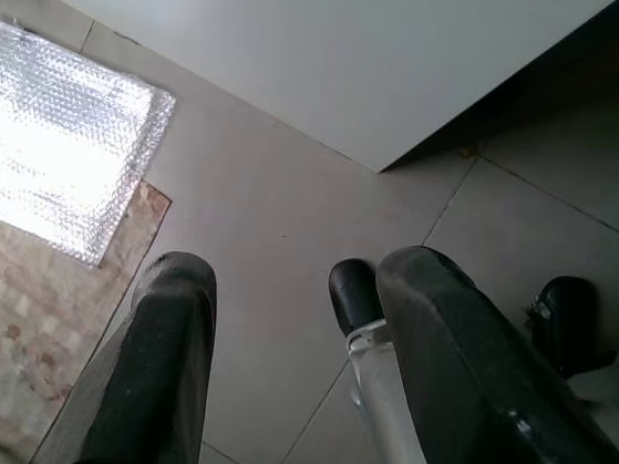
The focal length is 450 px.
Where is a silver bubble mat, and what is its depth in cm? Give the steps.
Position in the image: (44, 153)
Endpoints: (7, 222), (81, 57)
Span in the image = √((81 − 7)² + (222 − 57)²) = 181 px
Real span ≈ 28.9 cm
Depth = focal length × real span / span in the image = 450 × 28.9 / 181 = 71.9 cm
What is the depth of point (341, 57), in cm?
31.6
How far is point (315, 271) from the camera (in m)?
0.673
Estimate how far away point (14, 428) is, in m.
0.777
